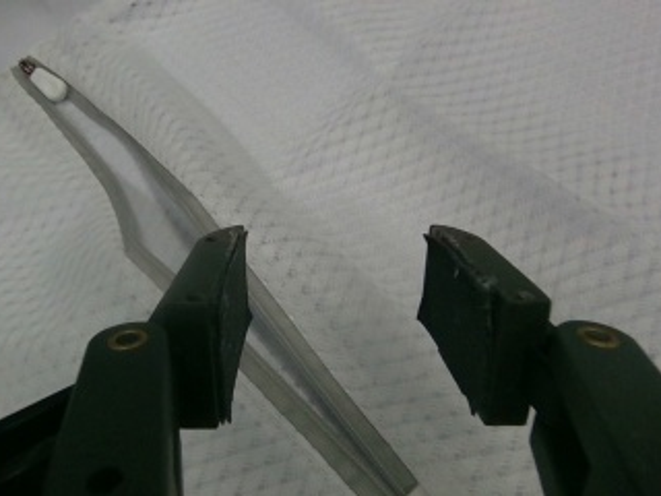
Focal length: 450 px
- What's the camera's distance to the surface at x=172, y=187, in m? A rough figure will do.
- Roughly 0.18 metres.
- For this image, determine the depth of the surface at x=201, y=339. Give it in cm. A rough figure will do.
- The camera is 7 centimetres from the surface at x=201, y=339.
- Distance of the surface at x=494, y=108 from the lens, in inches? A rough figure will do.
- 7 inches from the camera.
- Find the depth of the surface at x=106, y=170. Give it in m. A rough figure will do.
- Its depth is about 0.19 metres.
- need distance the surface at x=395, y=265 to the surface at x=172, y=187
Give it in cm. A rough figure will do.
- I get 9 centimetres.
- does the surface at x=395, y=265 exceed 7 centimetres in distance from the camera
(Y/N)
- Y
